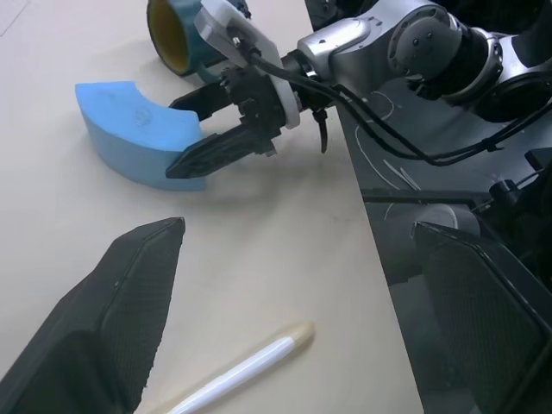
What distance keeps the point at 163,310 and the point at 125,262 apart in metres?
0.021

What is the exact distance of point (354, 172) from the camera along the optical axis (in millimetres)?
327

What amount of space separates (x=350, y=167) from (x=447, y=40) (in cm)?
13.0

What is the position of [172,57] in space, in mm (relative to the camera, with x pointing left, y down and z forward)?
(115, -168, 375)

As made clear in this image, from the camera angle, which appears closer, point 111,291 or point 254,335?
point 111,291

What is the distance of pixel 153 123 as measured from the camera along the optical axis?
0.270 metres

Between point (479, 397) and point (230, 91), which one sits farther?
point (230, 91)

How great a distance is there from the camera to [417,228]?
0.103 meters

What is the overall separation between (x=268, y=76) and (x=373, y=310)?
18.8 cm

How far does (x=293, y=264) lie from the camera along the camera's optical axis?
0.861 feet

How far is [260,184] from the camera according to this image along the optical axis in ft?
0.994

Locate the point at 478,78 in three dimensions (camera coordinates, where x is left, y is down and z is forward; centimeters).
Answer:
(-17.4, -11.3, 29.0)

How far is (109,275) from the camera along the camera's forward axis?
6.5cm

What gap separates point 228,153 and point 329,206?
3.89 inches

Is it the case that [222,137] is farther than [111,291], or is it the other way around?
[222,137]

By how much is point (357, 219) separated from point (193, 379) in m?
0.177

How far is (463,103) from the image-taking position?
0.315 meters

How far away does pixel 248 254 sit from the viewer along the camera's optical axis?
262mm

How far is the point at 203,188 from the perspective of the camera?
289 millimetres

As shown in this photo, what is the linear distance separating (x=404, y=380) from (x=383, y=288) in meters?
0.065

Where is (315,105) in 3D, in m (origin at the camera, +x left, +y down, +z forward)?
(-0.033, -0.086, 0.284)
